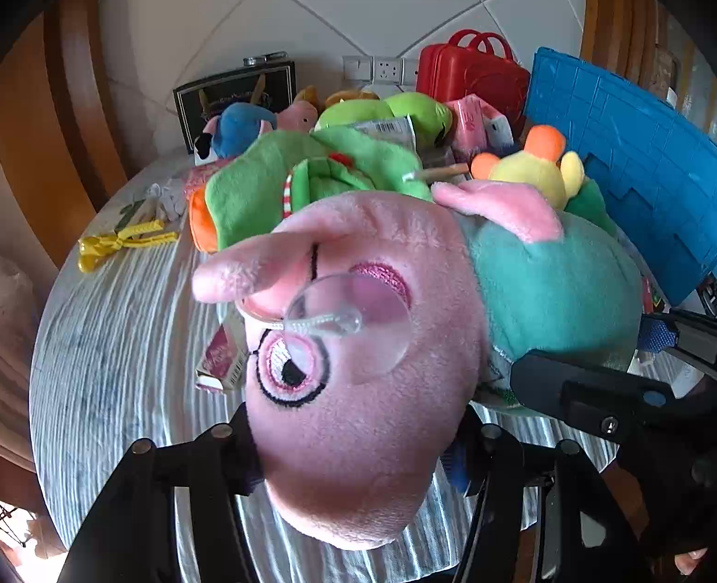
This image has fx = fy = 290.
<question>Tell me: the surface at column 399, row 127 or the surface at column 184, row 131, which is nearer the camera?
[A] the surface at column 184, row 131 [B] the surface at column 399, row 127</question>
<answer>B</answer>
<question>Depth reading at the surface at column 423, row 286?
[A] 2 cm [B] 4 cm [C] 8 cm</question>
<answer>C</answer>
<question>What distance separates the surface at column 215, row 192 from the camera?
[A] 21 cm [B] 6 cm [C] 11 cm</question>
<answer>A</answer>
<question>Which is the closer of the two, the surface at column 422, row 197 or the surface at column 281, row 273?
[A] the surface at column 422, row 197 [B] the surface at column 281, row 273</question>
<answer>B</answer>
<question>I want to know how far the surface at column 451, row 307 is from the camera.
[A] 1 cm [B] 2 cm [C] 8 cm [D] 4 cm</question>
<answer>C</answer>
